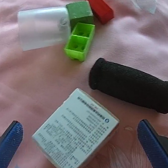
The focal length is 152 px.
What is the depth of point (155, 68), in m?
0.165
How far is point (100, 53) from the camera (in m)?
0.175
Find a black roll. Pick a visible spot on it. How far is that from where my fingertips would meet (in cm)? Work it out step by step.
Where the fingertips would meet: at (80, 120), depth ≈ 13.1 cm
Black roll: at (132, 86), depth ≈ 13.1 cm
Forward = object depth − fingertip depth = 13.1 − 13.1 = 0.0 cm
Right of the fingertips ≈ 4.7 cm
Down from the fingertips ≈ -3.0 cm
Total distance = √(forward² + right² + down²) = √(0.0² + 4.7² + (-3.0)²) = 5.6 cm
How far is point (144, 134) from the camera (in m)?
0.102
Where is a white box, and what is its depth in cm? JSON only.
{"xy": [76, 132], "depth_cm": 10.6}
